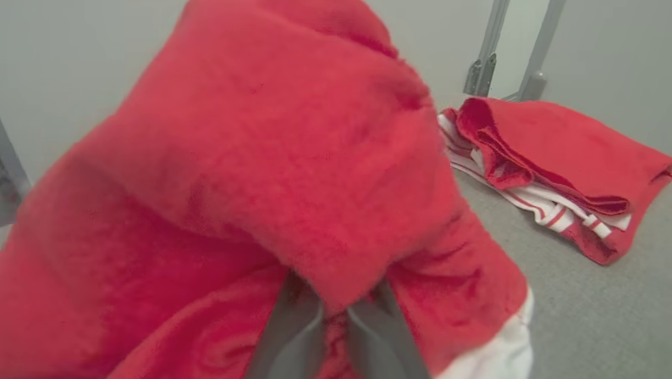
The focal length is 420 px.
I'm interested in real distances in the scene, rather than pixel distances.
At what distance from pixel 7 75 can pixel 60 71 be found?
0.183 ft

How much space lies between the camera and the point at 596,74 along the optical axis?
854 mm

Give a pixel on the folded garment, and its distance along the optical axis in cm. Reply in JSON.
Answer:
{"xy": [563, 153], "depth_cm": 37.0}

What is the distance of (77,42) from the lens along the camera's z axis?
51.9 centimetres

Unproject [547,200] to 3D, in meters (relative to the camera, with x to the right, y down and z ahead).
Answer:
(0.169, 0.009, 0.330)

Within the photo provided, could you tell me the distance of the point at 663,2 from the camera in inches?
28.72

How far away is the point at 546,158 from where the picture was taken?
354 mm

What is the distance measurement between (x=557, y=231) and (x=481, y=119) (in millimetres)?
112

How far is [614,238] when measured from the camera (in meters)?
0.293

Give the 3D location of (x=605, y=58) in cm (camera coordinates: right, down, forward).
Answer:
(54.0, -26.2, 83.5)

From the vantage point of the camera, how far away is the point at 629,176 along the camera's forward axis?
13.68 inches

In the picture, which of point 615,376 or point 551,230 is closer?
point 615,376

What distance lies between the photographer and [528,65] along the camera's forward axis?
3.218 ft

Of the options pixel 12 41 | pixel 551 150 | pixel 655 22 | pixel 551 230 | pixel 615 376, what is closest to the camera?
pixel 615 376

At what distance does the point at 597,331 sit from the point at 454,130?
19.3cm

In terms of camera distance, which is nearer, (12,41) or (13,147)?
(12,41)

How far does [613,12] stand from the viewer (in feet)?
2.633

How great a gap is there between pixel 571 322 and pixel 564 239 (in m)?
0.081
